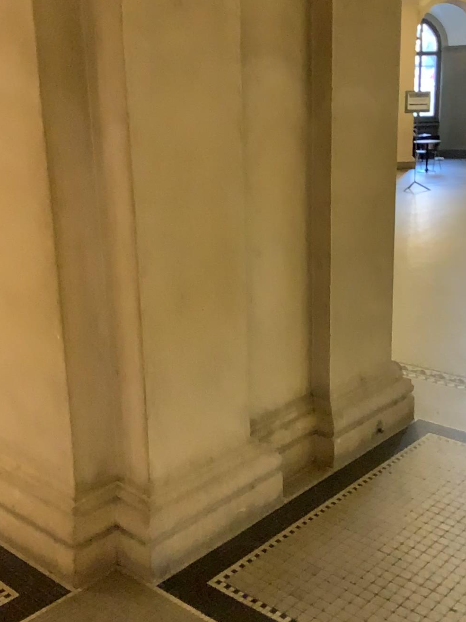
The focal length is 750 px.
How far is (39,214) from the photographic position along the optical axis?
8.04ft

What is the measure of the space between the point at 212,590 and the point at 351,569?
0.49m

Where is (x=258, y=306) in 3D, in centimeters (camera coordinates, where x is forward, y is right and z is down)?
(307, 11, -2)

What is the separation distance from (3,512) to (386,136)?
2.28m

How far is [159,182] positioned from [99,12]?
1.79ft

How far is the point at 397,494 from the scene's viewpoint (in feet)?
10.2

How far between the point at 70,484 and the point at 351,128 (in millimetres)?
1858

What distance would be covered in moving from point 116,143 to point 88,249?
14.2 inches

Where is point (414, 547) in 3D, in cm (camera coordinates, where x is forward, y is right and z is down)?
(273, 66, 86)

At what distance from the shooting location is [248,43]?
2.78 metres

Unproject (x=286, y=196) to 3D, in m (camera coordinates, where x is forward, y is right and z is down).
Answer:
(3.12, 0.23, -0.48)

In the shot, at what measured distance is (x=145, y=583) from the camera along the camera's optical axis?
8.50 feet

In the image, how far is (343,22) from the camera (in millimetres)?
3070

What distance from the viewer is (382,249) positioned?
3.58 m

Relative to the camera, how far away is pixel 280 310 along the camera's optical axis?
3198 millimetres

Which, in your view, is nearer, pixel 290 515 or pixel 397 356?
pixel 290 515

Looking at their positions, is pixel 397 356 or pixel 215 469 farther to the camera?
pixel 397 356

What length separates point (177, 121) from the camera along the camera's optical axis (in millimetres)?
2481

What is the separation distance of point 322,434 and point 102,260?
1.41 m

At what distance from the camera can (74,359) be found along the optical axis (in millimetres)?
2543
